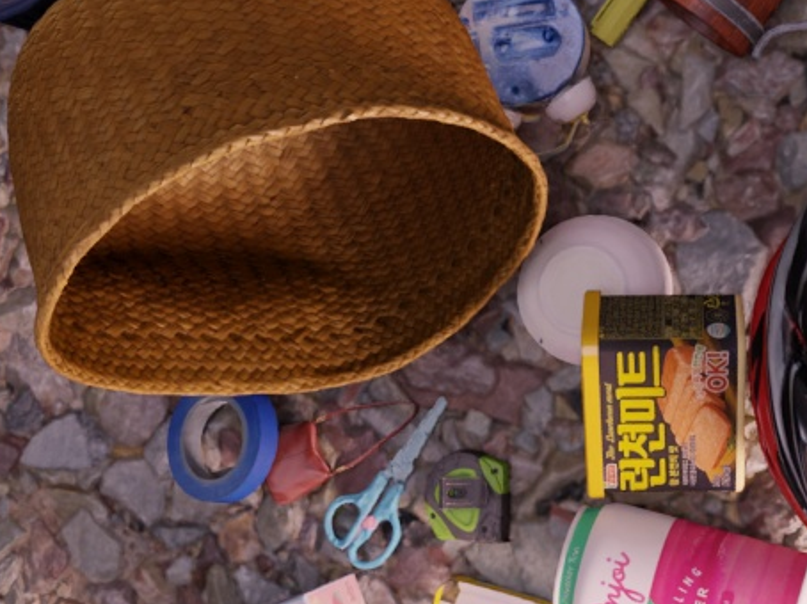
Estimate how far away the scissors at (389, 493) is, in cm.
115.2
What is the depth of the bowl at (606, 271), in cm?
109.9
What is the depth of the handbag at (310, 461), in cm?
115.4
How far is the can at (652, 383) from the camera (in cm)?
104.9
